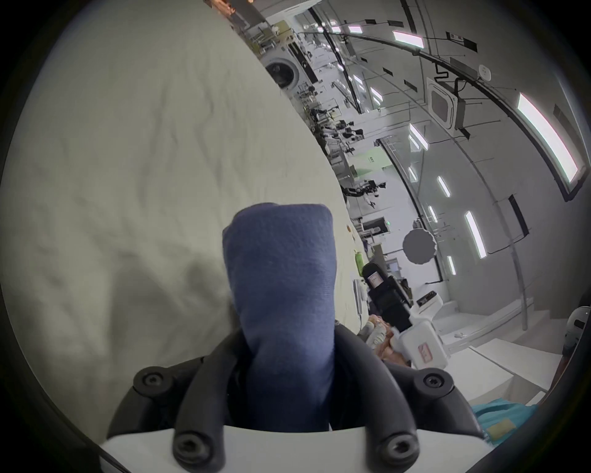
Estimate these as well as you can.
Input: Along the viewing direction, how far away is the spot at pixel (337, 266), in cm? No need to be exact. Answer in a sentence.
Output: The spot at pixel (337, 266) appears at a camera distance of 58 cm.
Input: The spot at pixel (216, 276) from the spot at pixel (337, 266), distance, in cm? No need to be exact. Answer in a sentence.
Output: The vector from the spot at pixel (216, 276) to the spot at pixel (337, 266) has a length of 48 cm.
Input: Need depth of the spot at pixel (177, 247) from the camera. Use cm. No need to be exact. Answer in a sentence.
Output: The camera is separated from the spot at pixel (177, 247) by 13 cm.
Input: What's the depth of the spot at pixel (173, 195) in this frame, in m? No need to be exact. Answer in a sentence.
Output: The spot at pixel (173, 195) appears at a camera distance of 0.13 m.
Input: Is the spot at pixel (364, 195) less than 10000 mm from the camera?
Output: Yes.
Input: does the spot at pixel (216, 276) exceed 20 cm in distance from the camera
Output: No.
